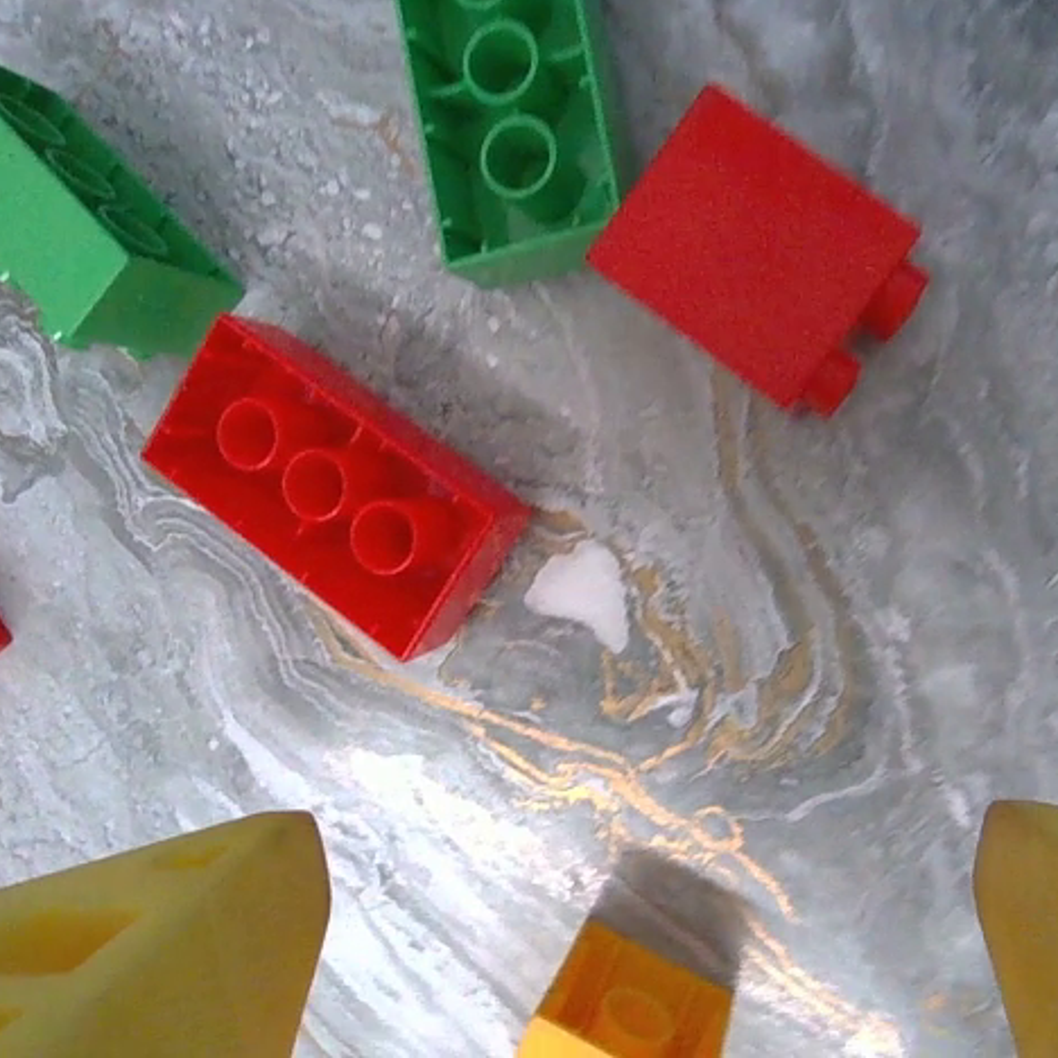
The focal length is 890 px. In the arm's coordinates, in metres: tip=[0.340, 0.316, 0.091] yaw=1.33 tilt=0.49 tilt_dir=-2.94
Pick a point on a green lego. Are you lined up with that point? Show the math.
Green lego: at (64, 220)
Where the gripper would land: (737, 707)
Gap right in the picture: about -0.109 m
Gap up in the picture: about 0.088 m
Picture right, in the arm's axes = (cos(yaw), sin(yaw)) = (cos(1.33), sin(1.33)) = (0.238, 0.971)
Picture up, in the arm's axes = (-sin(yaw), cos(yaw)) = (-0.971, 0.238)
Move = gap right * picture right + gap up * picture up = -0.109 * (0.238, 0.971) + 0.088 * (-0.971, 0.238) = (-0.111, -0.085) m
Target = tip + move = (0.340, 0.316) + (-0.111, -0.085) = (0.229, 0.231) m
Length of the move = sqrt((-0.111)^2 + (-0.085)^2) = 0.140 m
Lined up (within 0.02 m)? 0.140 >= 0.02, so no
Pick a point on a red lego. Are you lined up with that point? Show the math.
Red lego: at (742, 238)
Where the gripper would land: (737, 707)
Gap right in the picture: about 0.007 m
Gap up in the picture: about 0.075 m
Picture right, in the arm's axes = (cos(yaw), sin(yaw)) = (cos(1.33), sin(1.33)) = (0.238, 0.971)
Picture up, in the arm's axes = (-sin(yaw), cos(yaw)) = (-0.971, 0.238)
Move = gap right * picture right + gap up * picture up = 0.007 * (0.238, 0.971) + 0.075 * (-0.971, 0.238) = (-0.071, 0.025) m
Target = tip + move = (0.340, 0.316) + (-0.071, 0.025) = (0.269, 0.341) m
Length of the move = sqrt((-0.071)^2 + 0.025^2) = 0.075 m
Lined up (within 0.02 m)? 0.075 >= 0.02, so no
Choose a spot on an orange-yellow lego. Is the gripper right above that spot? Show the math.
Orange-yellow lego: at (618, 1002)
Where the gripper would land: (737, 707)
Gap right in the picture: about -0.019 m
Gap up in the picture: about -0.049 m
Picture right, in the arm's axes = (cos(yaw), sin(yaw)) = (cos(1.33), sin(1.33)) = (0.238, 0.971)
Picture up, in the arm's axes = (-sin(yaw), cos(yaw)) = (-0.971, 0.238)
Move = gap right * picture right + gap up * picture up = -0.019 * (0.238, 0.971) + (-0.049) * (-0.971, 0.238) = (0.043, -0.030) m
Target = tip + move = (0.340, 0.316) + (0.043, -0.030) = (0.383, 0.286) m
Length of the move = sqrt(0.043^2 + (-0.030)^2) = 0.052 m
Lined up (within 0.02 m)? 0.052 >= 0.02, so no
